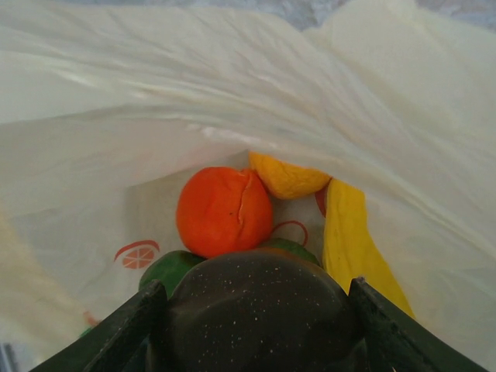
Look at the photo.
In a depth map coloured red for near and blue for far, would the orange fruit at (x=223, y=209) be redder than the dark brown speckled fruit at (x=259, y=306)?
no
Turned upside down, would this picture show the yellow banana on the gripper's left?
yes
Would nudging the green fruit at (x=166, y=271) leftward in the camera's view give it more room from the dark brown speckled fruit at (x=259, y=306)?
yes
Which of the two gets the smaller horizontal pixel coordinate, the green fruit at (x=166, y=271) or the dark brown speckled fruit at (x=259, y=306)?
the green fruit
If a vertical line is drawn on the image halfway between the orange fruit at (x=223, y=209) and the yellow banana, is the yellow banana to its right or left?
right
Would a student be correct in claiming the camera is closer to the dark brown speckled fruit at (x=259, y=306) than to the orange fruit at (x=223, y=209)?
yes
